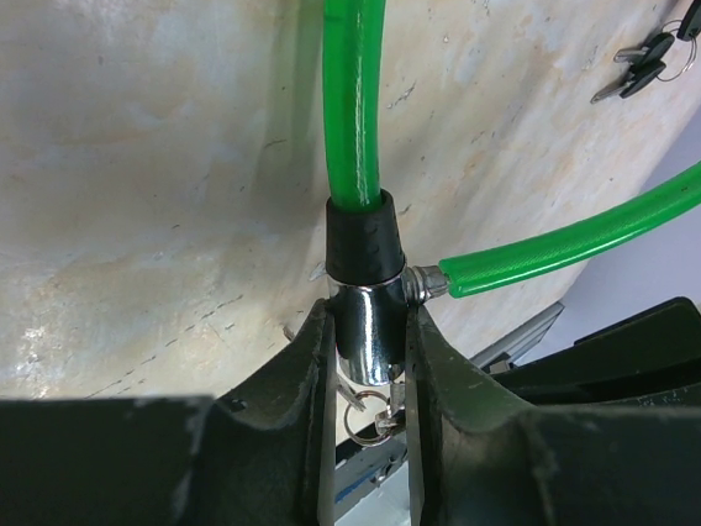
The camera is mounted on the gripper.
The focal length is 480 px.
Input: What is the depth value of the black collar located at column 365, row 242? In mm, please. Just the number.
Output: 118
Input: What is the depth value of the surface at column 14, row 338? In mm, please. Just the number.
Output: 102
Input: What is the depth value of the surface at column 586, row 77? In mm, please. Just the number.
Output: 236
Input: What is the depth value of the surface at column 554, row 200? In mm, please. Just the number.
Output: 335
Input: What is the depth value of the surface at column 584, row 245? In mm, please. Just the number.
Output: 149
